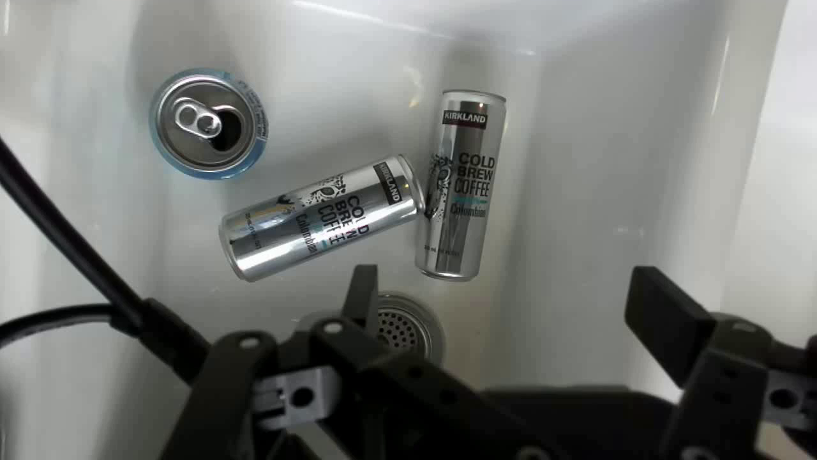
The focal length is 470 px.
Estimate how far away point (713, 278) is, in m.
0.283
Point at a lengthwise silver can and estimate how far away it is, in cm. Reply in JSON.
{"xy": [459, 184], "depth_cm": 38.7}
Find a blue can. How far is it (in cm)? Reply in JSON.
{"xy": [208, 125], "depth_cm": 28.1}
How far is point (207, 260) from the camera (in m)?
0.391
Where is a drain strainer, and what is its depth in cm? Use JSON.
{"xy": [408, 328], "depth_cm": 42.8}
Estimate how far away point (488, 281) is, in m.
0.444
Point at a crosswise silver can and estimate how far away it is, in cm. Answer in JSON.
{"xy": [322, 216], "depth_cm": 36.3}
